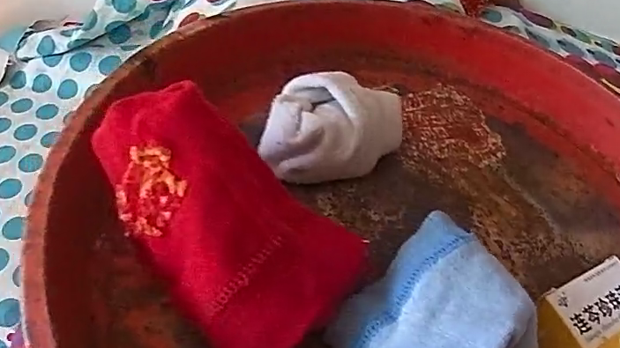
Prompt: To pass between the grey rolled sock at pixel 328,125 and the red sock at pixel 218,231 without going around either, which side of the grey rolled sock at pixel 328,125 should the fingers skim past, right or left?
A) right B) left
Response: B) left

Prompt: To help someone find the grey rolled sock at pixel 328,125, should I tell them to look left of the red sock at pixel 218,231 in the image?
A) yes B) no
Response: B) no

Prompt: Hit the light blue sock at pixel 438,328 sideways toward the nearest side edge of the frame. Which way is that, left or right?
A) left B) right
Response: B) right

